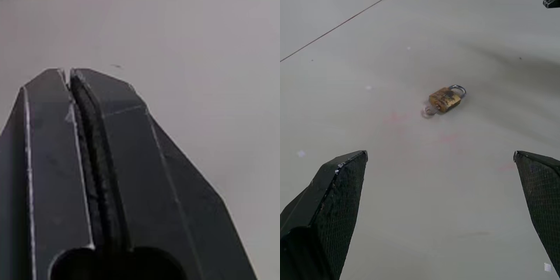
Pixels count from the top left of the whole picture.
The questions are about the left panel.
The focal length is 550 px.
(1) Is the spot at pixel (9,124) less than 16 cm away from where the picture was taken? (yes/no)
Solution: yes
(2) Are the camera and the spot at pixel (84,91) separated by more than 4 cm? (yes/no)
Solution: yes
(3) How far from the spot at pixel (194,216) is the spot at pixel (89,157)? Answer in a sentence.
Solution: It comes to 1.5 cm.
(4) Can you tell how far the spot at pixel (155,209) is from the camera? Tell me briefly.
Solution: About 6.6 cm from the camera.
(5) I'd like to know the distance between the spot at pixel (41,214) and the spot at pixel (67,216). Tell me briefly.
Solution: About 0.3 cm, straight-line.
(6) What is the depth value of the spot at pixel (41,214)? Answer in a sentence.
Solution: The depth is 6.3 cm.
